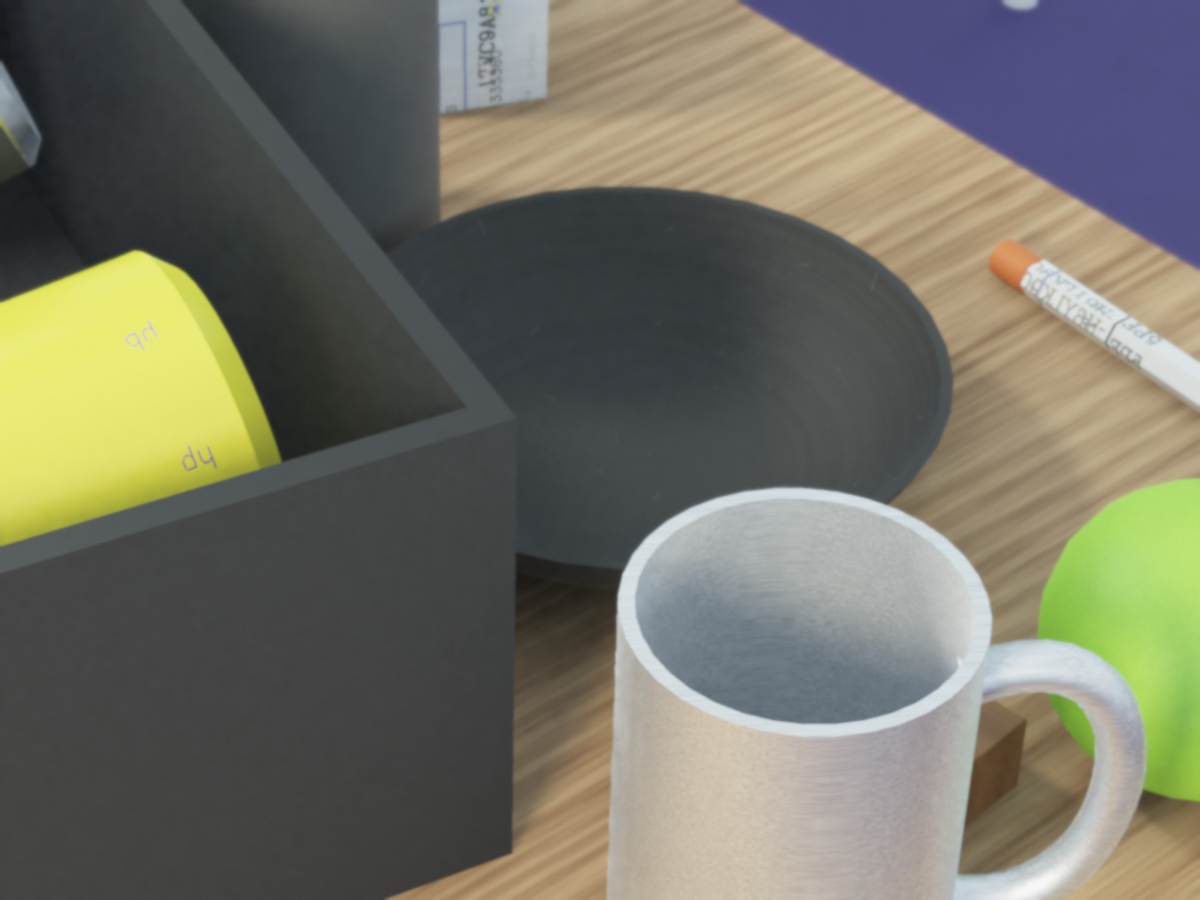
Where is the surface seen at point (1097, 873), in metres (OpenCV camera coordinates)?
(0.108, 0.092, 0.665)

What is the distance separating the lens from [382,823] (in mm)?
640

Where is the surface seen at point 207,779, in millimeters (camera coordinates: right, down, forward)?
(-78, 65, 607)

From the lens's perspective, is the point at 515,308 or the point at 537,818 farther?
the point at 515,308

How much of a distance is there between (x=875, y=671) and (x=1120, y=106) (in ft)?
5.826

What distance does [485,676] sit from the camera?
24.75 inches

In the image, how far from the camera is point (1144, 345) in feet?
2.625

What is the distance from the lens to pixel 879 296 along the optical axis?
78.0 centimetres

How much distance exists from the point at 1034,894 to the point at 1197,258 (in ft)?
5.273

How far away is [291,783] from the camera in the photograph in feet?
2.032

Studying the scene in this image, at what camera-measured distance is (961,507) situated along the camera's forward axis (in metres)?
0.762

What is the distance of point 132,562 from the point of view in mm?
565

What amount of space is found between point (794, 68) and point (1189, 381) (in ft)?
0.617

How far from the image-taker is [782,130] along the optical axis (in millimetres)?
895

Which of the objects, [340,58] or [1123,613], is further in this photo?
[340,58]

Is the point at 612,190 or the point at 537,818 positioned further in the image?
the point at 612,190

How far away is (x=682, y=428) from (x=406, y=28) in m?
0.122
